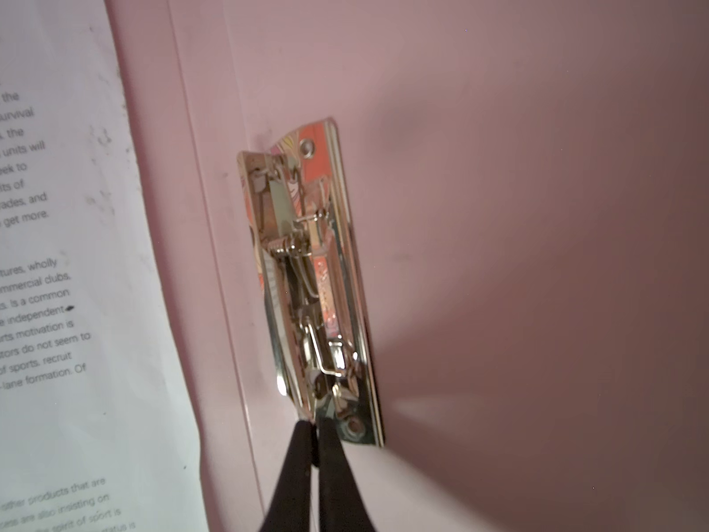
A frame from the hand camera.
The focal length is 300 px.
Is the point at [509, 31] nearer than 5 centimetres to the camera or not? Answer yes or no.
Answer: No.
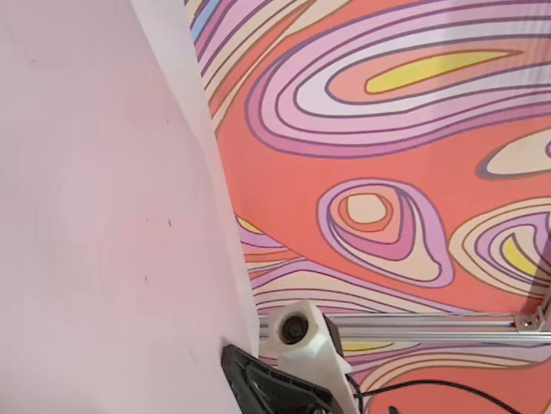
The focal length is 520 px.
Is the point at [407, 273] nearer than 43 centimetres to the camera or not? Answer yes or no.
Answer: No.
